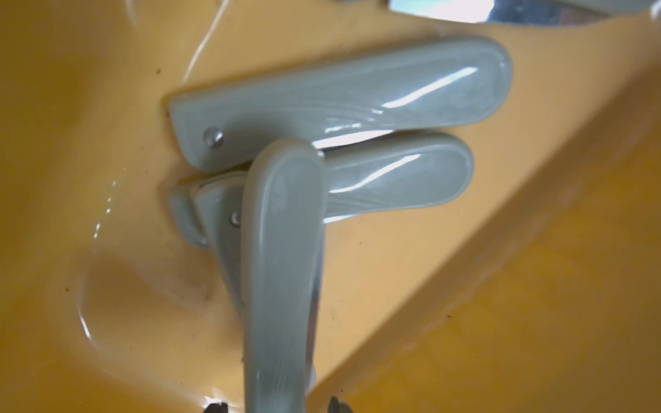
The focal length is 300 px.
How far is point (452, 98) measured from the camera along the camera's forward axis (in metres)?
0.092

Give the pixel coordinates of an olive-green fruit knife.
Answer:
(279, 287)

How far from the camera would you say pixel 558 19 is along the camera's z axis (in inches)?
3.82

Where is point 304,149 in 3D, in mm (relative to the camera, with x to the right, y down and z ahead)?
(-6, -12, 69)

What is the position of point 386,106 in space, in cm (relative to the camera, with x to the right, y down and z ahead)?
(1.4, -2.5, 8.8)

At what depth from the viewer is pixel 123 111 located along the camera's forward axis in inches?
3.01

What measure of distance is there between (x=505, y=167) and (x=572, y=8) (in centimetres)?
4.1

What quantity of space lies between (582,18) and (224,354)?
150 millimetres

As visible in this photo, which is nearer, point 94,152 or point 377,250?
point 94,152

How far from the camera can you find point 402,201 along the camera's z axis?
3.92 inches

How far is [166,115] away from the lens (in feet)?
0.254

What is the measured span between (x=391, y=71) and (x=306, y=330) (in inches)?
2.71

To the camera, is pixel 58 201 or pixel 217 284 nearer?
pixel 58 201

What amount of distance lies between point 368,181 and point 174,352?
0.305 feet

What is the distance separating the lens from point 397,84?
0.285ft

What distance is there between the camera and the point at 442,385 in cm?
11.5

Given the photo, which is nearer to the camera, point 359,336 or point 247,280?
point 247,280

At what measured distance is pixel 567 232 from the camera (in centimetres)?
12.0
